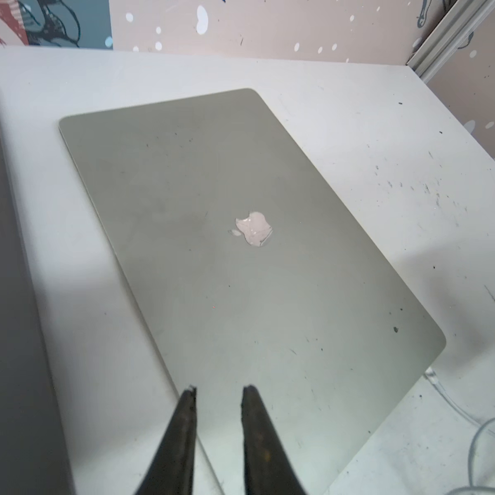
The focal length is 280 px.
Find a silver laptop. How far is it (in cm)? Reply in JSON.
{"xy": [274, 300], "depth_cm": 20.2}
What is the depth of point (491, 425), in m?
0.218
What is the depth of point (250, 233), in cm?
22.4
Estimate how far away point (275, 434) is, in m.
0.073
